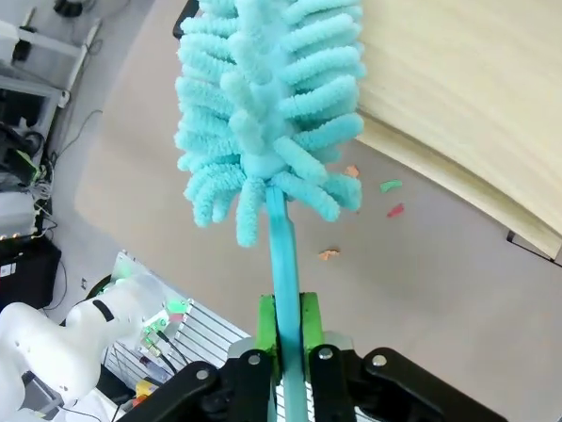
(1) Okay, the surface at (x=136, y=112) versus the surface at (x=325, y=156): which one's closer to the camera?
Solution: the surface at (x=325, y=156)
(2) Depth order question: does the surface at (x=202, y=344) come after the surface at (x=491, y=317) going away from the camera? Return a boolean.
Solution: true
(3) The surface at (x=341, y=307) nearer to the lens than the surface at (x=274, y=105)? Return a boolean.
Solution: false
(4) How far does the surface at (x=491, y=317) sit from the surface at (x=202, y=344) (inches)?
Solution: 23.7 inches
(5) Please report the distance between the lens and the surface at (x=240, y=284). (Unit: inches)
Solution: 21.5 inches
